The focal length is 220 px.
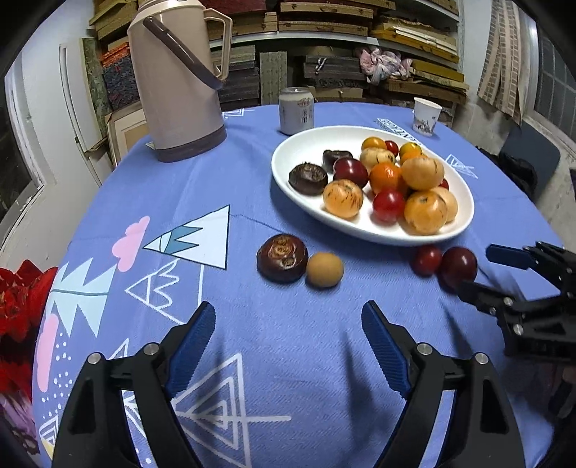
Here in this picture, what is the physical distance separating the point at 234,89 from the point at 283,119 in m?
1.03

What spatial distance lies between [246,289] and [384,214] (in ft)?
0.47

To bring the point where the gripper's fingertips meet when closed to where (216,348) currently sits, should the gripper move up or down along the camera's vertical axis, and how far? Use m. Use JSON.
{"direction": "down", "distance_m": 0.041}

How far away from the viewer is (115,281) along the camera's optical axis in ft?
0.60

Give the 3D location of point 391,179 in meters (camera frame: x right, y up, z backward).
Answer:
(0.105, 0.068, -0.203)

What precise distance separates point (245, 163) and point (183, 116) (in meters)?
0.15

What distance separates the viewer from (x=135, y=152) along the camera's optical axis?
1.344 ft

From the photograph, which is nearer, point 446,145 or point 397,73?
point 446,145

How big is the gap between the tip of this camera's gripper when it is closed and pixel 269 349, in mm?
43

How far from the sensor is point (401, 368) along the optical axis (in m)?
0.07

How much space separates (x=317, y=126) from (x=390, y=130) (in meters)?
0.17

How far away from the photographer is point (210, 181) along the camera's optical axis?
0.29 metres

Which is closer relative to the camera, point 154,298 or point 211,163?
point 154,298

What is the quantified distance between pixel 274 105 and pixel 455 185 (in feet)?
1.63

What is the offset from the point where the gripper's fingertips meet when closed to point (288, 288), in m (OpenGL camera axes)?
(0.000, 0.000, -0.046)

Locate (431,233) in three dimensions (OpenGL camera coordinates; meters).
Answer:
(0.137, 0.012, -0.181)

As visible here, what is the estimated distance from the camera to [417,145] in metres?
0.26

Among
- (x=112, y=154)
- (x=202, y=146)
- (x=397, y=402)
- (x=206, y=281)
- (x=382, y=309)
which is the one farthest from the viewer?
(x=112, y=154)

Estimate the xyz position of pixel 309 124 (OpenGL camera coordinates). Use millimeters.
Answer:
(39, 225, -367)

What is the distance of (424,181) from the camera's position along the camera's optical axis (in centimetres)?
17.2

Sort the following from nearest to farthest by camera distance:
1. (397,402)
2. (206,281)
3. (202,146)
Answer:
(397,402) → (206,281) → (202,146)

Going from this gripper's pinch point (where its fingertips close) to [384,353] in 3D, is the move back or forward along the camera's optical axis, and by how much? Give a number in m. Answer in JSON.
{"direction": "back", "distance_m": 0.047}

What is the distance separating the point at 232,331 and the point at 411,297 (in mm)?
147

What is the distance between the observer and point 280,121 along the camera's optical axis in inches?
14.66

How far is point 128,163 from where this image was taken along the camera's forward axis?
1.217ft

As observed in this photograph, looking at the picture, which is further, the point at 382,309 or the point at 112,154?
the point at 112,154

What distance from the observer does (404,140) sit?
0.980ft
